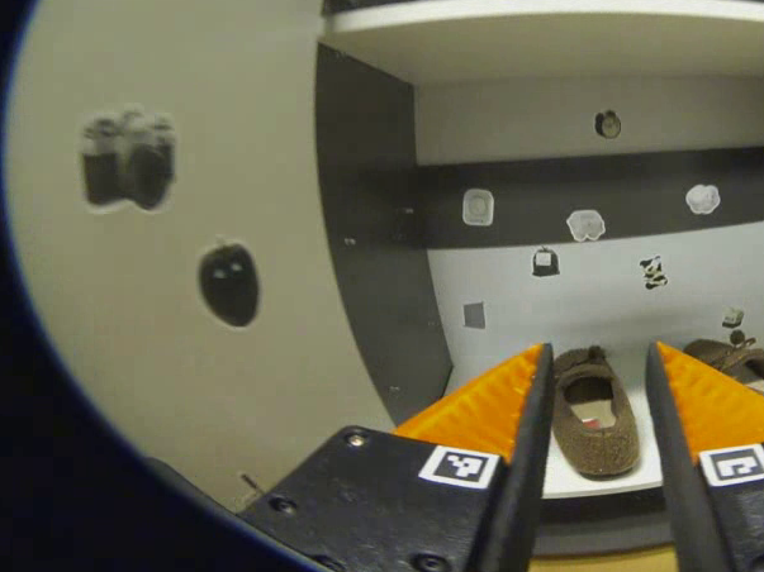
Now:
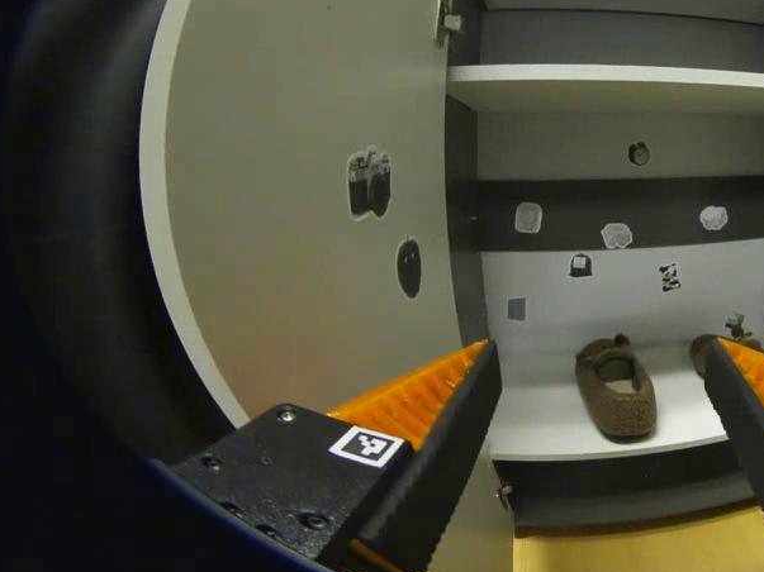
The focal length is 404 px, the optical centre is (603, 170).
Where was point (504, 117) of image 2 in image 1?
[446, 89]
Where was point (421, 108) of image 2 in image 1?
[268, 56]
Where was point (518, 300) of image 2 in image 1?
[475, 305]
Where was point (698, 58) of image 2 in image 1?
hidden
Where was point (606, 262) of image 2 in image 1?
[575, 257]
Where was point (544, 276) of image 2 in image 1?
[502, 277]
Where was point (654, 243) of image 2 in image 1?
[632, 232]
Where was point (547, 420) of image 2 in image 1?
hidden
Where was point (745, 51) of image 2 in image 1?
hidden
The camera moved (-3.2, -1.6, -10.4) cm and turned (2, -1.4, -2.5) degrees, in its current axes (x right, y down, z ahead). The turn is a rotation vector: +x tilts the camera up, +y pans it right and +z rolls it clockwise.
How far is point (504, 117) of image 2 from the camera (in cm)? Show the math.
Same point in image 1: (446, 89)
Lens distortion: too large to triangulate
Estimated depth: about 56.9 cm
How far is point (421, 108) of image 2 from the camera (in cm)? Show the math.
Same point in image 1: (268, 56)
Lens distortion: too large to triangulate
Estimated depth: about 24.6 cm
